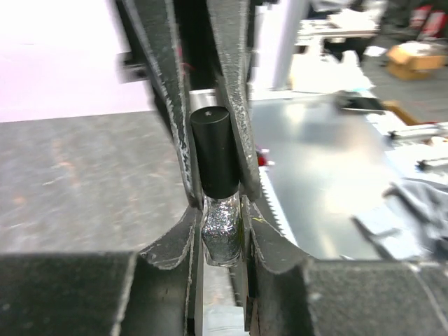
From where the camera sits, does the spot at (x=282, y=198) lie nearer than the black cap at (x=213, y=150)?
Nope
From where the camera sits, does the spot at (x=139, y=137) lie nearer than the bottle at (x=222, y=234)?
Nope
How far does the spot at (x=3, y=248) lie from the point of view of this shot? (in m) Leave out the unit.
0.459
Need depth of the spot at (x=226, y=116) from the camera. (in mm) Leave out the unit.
100
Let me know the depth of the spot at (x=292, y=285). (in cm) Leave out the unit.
4.4
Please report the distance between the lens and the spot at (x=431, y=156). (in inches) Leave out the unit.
26.1
